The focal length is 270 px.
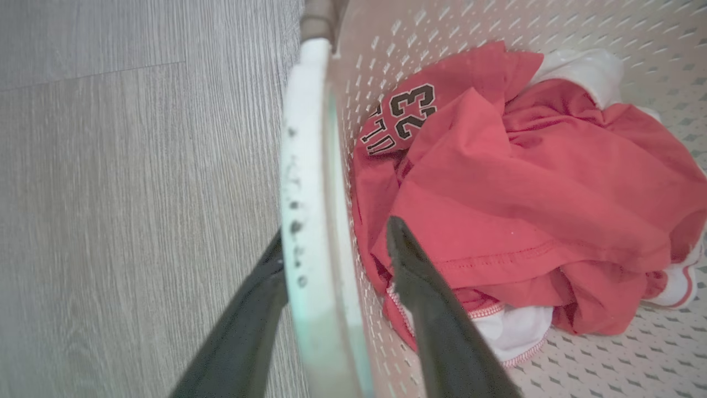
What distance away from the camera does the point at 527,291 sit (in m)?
0.168

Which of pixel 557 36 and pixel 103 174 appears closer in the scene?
pixel 557 36

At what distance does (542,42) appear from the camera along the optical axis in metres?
0.178

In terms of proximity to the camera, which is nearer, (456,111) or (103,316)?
(456,111)

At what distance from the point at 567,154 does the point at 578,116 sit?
38 mm

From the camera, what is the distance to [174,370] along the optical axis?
8.47 inches

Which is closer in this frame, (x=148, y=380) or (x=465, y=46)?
(x=465, y=46)

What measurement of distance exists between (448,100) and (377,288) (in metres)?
0.135

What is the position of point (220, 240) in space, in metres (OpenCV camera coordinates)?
(-0.111, 0.043, 0.227)

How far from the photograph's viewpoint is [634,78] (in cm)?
19.2

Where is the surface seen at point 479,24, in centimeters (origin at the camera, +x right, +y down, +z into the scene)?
(7.6, -9.9, 15.9)

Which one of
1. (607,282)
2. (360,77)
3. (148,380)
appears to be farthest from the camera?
(148,380)

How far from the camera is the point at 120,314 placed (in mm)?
217

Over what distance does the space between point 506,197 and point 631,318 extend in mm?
130

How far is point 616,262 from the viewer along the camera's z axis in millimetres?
155

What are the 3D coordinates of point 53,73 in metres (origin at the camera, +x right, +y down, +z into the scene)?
(-0.273, -0.106, 0.232)

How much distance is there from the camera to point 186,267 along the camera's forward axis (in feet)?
0.731

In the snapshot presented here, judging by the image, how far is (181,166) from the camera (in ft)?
0.756

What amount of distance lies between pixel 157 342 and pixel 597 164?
0.358 m

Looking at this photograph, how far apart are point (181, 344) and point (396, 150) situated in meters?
0.233

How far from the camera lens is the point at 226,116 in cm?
23.8

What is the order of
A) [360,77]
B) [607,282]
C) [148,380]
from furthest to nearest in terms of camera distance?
[148,380]
[607,282]
[360,77]

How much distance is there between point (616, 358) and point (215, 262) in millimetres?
290
